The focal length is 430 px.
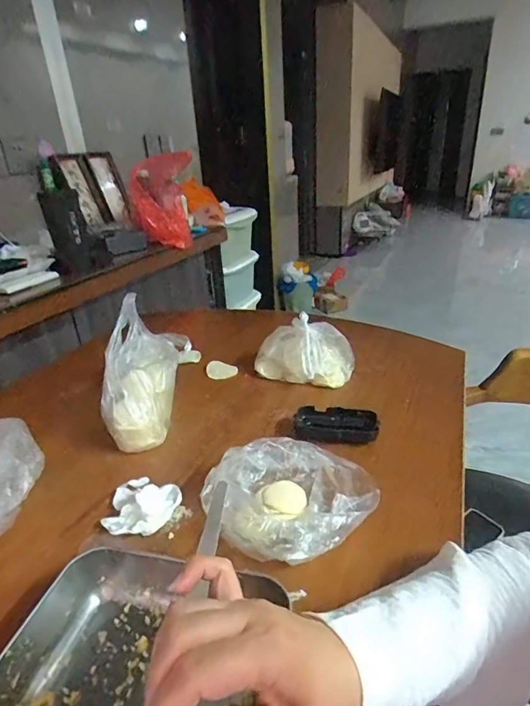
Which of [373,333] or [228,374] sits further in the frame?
[373,333]

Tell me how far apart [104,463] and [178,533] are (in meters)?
0.17

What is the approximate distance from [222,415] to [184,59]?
74.65 inches

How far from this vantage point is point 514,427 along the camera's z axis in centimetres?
182.3

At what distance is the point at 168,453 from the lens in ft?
1.86

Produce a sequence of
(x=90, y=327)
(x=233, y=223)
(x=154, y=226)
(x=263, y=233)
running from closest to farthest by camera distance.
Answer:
(x=90, y=327) → (x=154, y=226) → (x=233, y=223) → (x=263, y=233)

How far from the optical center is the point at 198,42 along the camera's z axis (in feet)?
5.96

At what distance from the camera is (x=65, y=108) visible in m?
1.35

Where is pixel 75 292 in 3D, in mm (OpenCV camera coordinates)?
(-450, -142, 1021)

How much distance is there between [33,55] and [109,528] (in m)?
1.37

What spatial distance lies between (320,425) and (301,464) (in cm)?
8.9

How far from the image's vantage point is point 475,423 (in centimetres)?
186.4

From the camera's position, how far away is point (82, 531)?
462mm

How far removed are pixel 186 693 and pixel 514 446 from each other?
1.98 meters

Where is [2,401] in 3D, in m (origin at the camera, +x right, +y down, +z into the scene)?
(-0.493, 0.092, 0.806)

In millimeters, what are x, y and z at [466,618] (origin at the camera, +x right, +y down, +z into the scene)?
(139, 183, 290)

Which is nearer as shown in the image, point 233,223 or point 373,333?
point 373,333

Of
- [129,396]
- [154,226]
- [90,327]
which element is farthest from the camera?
[154,226]

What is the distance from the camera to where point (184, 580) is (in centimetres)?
25.8

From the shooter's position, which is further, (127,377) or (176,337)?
(176,337)

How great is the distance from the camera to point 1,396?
80.5cm

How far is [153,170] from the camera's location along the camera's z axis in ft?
4.30

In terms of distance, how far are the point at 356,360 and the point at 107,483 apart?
0.45m
